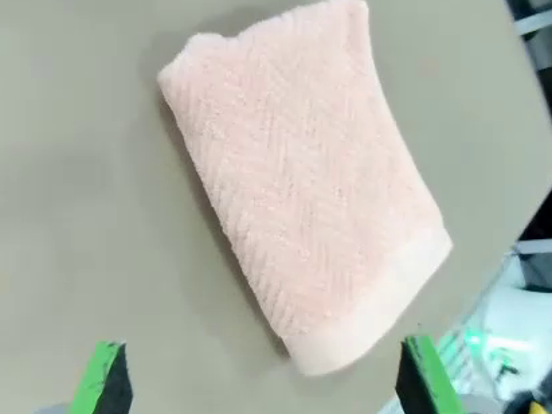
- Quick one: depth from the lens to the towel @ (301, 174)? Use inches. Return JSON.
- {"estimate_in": 13.5}
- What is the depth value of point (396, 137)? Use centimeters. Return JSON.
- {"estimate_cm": 41.9}
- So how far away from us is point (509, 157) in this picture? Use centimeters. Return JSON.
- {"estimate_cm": 65.2}
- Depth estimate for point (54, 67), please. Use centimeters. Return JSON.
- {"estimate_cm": 30.2}
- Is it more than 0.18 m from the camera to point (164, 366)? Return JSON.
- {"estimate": true}
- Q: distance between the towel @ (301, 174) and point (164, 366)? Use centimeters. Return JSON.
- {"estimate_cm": 16.7}
